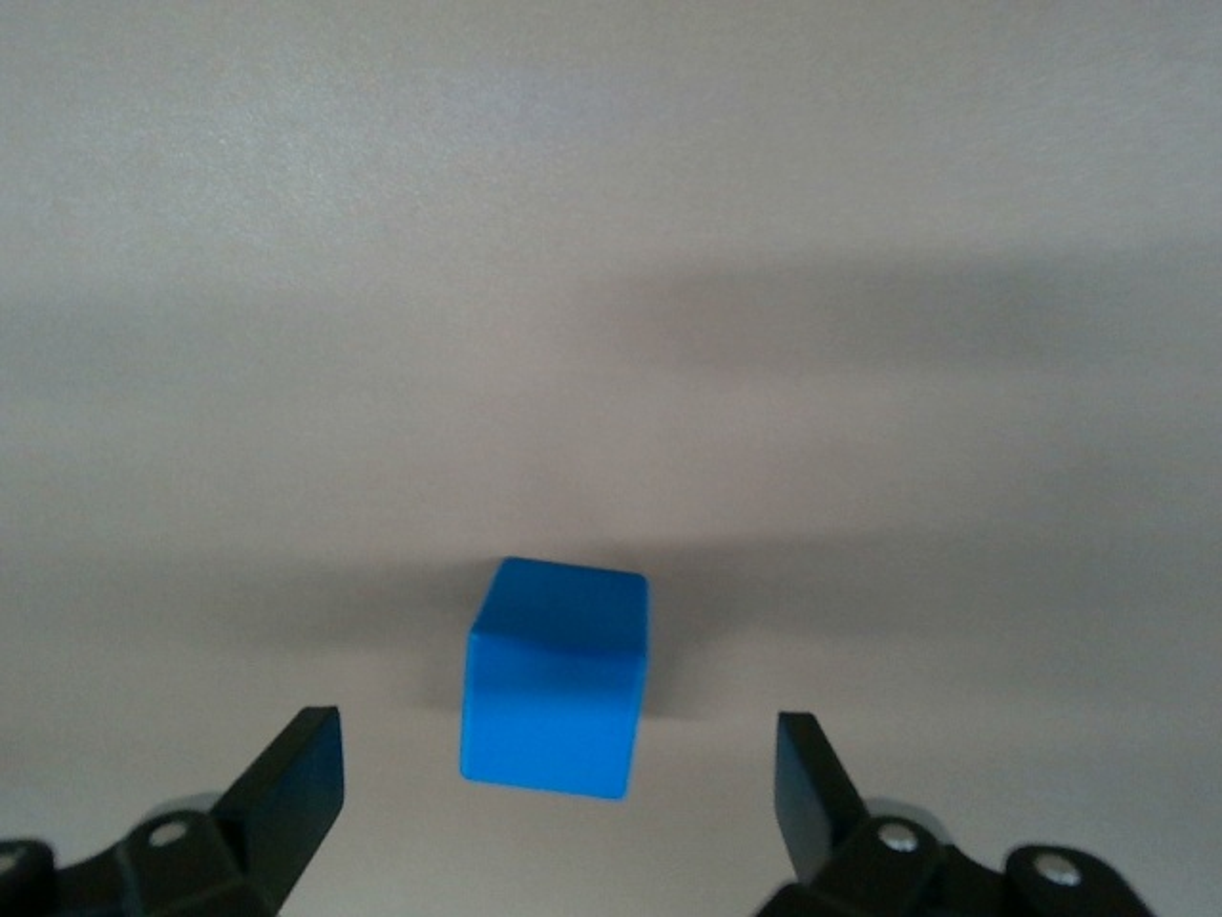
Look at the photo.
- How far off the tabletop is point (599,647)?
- ~0.044 m
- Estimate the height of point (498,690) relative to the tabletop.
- ~0.049 m
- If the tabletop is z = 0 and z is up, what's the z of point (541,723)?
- ~0.049 m
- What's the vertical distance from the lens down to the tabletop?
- ~0.221 m
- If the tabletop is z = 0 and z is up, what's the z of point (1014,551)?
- ~0.000 m
